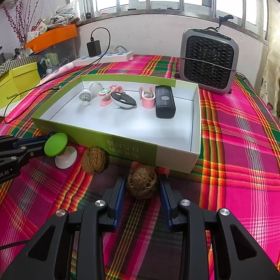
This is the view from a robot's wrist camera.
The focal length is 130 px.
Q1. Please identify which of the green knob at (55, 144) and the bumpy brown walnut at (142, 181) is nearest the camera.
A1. bumpy brown walnut

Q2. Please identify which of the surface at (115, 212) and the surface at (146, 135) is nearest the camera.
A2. surface at (115, 212)

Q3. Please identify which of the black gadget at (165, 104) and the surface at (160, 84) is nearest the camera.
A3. black gadget at (165, 104)

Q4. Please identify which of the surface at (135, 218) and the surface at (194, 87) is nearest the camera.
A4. surface at (135, 218)

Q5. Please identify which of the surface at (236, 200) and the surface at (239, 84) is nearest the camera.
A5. surface at (236, 200)

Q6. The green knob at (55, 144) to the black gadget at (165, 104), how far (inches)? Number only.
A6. 5.7

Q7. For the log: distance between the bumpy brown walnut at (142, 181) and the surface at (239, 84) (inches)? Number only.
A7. 16.3

